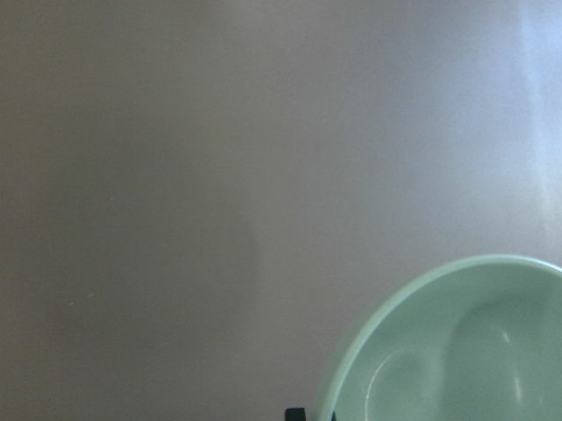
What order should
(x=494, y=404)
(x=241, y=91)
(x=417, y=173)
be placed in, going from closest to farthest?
(x=494, y=404), (x=241, y=91), (x=417, y=173)

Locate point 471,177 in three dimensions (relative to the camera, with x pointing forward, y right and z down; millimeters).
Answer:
(370, 172, -32)

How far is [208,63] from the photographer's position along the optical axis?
0.910ft

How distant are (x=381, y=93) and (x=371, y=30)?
5.5cm

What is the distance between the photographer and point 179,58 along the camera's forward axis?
0.883 feet

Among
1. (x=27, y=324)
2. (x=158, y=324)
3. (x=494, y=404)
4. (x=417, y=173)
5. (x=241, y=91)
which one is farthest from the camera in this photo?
(x=417, y=173)

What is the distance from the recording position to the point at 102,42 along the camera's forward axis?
25.0 cm

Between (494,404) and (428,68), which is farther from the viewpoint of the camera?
(428,68)

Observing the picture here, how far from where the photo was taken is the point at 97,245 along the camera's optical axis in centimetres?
23.5

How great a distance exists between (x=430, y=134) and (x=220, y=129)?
189 millimetres

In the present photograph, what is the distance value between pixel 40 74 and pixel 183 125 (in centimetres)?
8.4

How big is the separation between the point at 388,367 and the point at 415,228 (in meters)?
0.167

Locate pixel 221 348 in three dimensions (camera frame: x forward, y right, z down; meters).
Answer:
(0.258, -0.038, 0.086)

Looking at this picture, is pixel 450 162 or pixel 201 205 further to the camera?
pixel 450 162

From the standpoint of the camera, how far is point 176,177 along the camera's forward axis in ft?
0.850

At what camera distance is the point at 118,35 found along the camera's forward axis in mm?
254

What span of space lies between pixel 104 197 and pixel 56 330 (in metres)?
0.077

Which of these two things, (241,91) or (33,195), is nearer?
(33,195)

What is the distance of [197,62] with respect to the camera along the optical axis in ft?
0.899

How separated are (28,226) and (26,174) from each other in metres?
0.029

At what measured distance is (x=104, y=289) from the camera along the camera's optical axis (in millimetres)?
234

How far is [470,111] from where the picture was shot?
0.380 meters

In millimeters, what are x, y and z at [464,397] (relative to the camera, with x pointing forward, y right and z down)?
(193, 87, 88)
